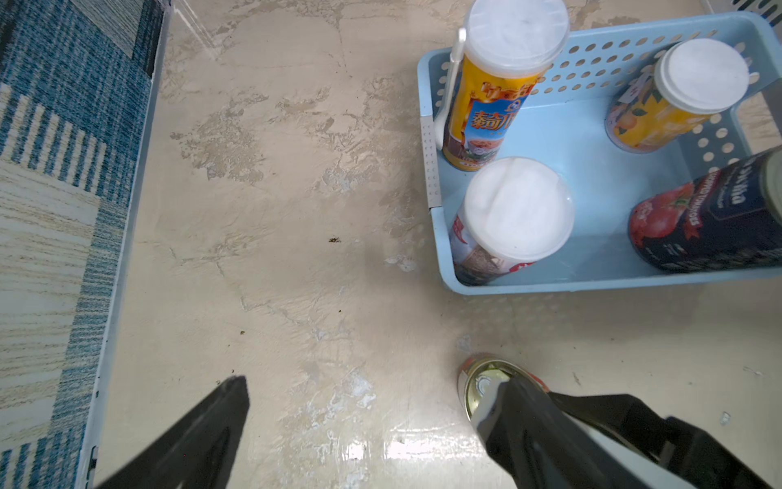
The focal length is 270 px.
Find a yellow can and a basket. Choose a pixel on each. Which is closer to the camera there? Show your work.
Yellow can: at (696, 82), depth ≈ 22.9 cm
Basket: at (555, 133), depth ≈ 31.1 cm
Compare the depths: 22.9 < 31.1
Answer: yellow can
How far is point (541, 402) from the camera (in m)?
0.079
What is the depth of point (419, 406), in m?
0.260
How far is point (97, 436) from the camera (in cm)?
27.9
